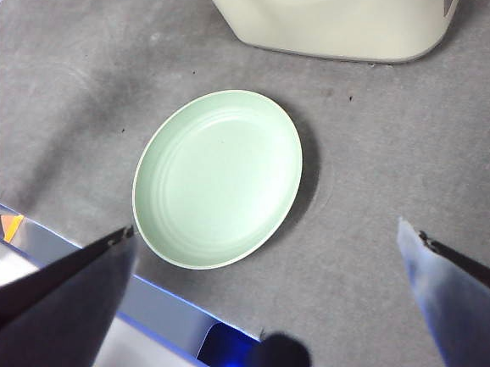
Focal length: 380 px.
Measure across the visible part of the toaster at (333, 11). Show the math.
Real size ~ 23.5 cm
Edges: (219, 11), (453, 11)
Size in the image = 453 - 219 = 234 px
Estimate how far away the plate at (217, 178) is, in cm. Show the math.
Real size ~ 19.5 cm
Edges: (157, 253), (277, 104)
Size in the image = sqrt((277 - 157)**2 + (253 - 104)**2) = 191 px
Distance from the camera = focal length * real size / size in the image = 380 * 19.5 / 191 = 38.8 cm
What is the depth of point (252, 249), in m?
0.350
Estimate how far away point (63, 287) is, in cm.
8.8
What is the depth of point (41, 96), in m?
0.596
